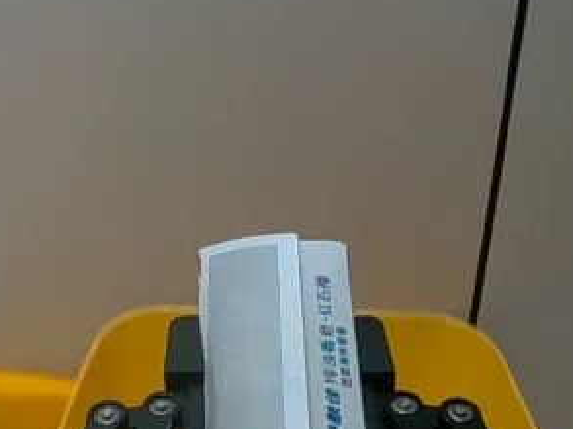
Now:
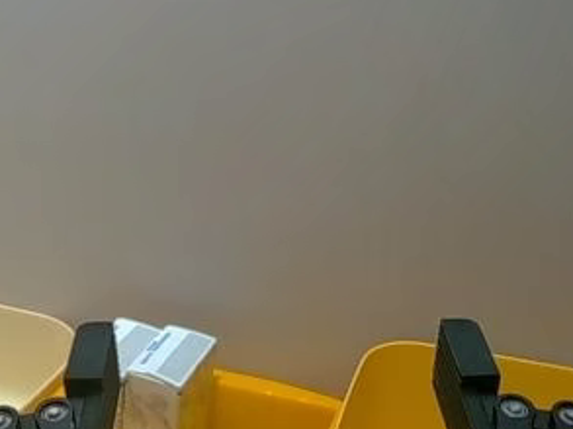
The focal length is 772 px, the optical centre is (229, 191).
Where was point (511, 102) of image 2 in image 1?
[218, 26]
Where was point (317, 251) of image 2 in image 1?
[30, 223]
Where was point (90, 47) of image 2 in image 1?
out of view
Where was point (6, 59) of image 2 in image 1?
out of view
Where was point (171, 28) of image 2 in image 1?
out of view
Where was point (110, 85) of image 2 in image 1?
out of view
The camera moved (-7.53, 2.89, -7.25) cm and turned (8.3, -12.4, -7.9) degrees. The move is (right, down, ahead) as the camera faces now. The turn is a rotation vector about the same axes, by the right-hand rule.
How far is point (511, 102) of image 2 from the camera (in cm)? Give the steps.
Match in image 1: (218, 26)
Lens distortion: small
With the camera's turn undone = (218, 26) rotated by (-8.3, 12.4, 7.9) degrees = (401, 149)
Shift in x = 401 - 511 = -110 px
Pixels from centre = 401 - 229 = 172 px
Depth = (focal length * move right - pixels from centre * move ahead) / shift = (772 * (-7.53) - 172 * (-7.25)) / (-110) = (-5813.16 - (-1247)) / (-110) = -4566.16 / (-110) = 41.5 cm
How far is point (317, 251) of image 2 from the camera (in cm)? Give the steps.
Match in image 1: (30, 223)
Lens distortion: small
With the camera's turn undone = (30, 223) rotated by (-8.3, 12.4, 7.9) degrees = (189, 318)
Shift in x = 189 - 317 = -128 px
Pixels from centre = 189 - 229 = -40 px
Depth = (focal length * move right - pixels from centre * move ahead) / shift = (772 * (-7.53) - (-40) * (-7.25)) / (-128) = (-5813.16 - 290) / (-128) = -6103.16 / (-128) = 47.7 cm
